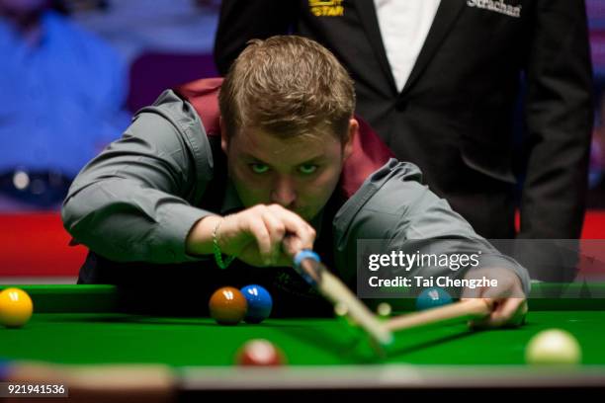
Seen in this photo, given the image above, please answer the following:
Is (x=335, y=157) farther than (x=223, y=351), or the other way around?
(x=335, y=157)

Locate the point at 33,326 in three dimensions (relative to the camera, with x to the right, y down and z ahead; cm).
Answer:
(-58, 27, 432)

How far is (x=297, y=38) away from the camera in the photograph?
5.17m

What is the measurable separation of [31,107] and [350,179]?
5891 mm

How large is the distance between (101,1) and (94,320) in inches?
273

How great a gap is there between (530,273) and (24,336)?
8.32ft

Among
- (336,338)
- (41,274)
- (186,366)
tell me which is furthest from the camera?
(41,274)

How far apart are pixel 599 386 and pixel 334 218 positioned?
2.76 m

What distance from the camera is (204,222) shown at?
4.49m

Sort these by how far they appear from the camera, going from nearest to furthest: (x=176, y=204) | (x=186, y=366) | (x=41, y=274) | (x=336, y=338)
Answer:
(x=186, y=366), (x=336, y=338), (x=176, y=204), (x=41, y=274)

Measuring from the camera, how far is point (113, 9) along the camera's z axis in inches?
444

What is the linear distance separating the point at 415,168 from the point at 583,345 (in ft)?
5.64

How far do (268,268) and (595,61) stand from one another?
5894 mm

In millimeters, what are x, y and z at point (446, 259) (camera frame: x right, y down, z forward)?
(349, 140, 4859)

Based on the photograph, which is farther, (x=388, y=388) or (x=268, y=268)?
(x=268, y=268)

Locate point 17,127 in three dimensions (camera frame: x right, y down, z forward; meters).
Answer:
(-1.54, -0.40, 10.85)

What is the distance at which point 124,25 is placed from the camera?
1120cm

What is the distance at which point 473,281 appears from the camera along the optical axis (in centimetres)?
462

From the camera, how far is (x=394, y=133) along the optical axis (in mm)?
6371

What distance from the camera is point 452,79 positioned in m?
6.36

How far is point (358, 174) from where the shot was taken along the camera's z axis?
17.3ft

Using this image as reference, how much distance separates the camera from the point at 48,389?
8.15 feet

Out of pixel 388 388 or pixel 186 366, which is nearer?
pixel 388 388
